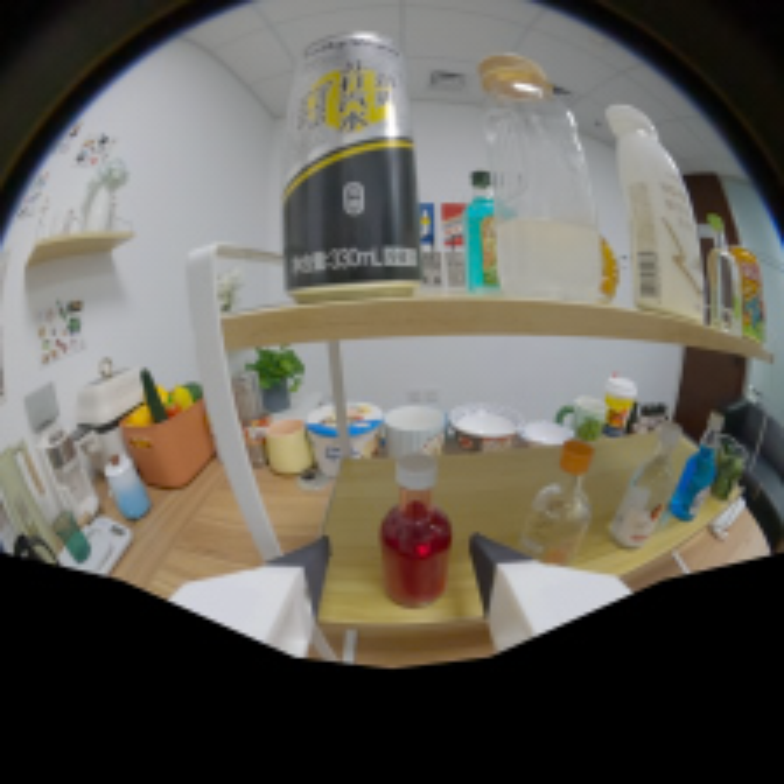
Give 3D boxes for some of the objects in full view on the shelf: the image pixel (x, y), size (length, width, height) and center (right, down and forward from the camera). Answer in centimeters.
- red liquid bottle: [414, 537]; [3.3, 1.9, 10.0]; [1.2, 8.1, 13.9] cm

